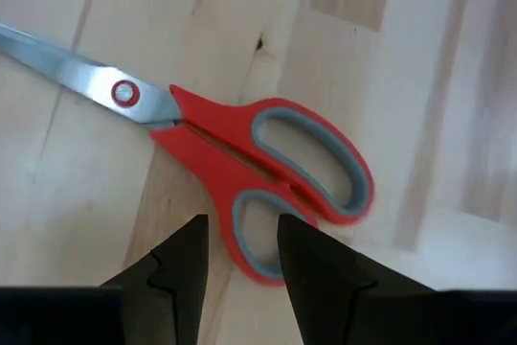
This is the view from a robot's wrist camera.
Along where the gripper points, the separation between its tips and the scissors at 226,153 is 0.029 m.
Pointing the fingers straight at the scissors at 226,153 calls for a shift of 0.006 m to the left and 0.019 m up.
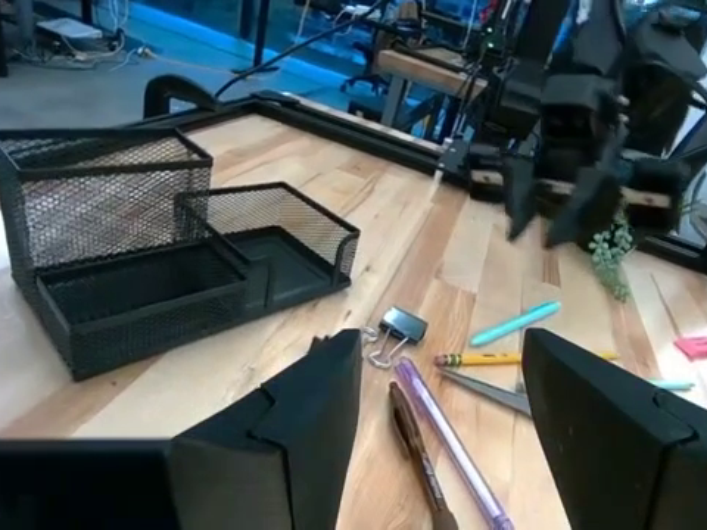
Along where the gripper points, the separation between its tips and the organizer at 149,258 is 0.205 m.
